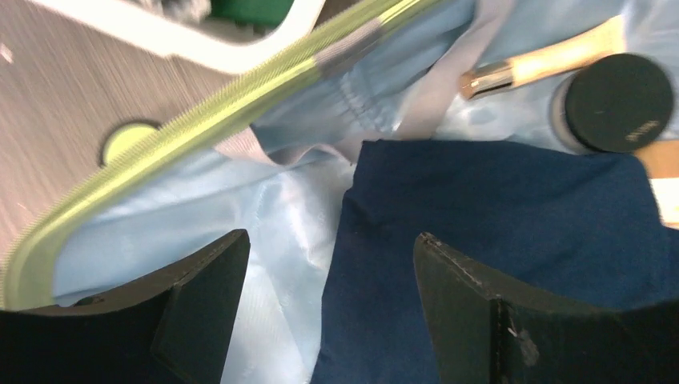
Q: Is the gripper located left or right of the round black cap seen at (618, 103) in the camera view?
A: left
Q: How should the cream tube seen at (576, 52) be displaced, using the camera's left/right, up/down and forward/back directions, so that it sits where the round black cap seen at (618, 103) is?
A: right: 0.023 metres, then down: 0.034 metres, then back: 0.005 metres
